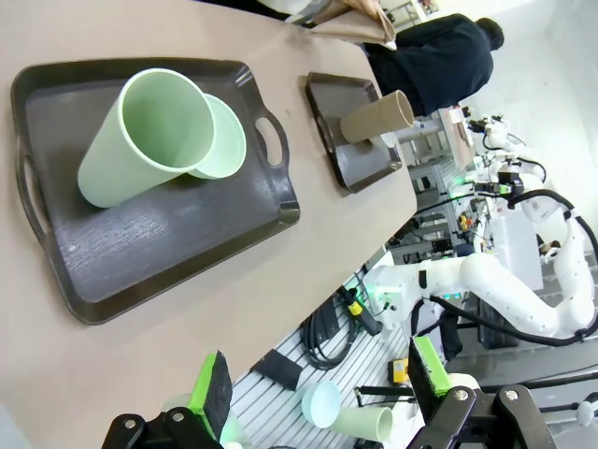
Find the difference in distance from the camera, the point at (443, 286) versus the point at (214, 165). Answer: 539 millimeters
